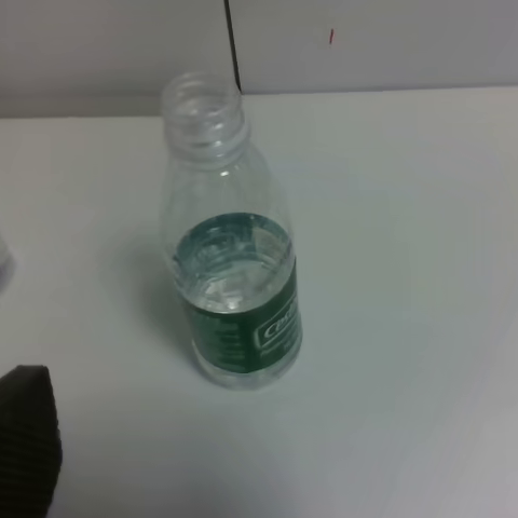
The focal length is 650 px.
[request] Is the bottle at (x=233, y=259) right of the gripper or left of it?
[A] right
[B] left
[reply] B
[request] How far forward until the jaws are level with the bottle at (x=233, y=259)?
[A] 157 mm
[B] 77 mm
[C] 319 mm
[reply] A
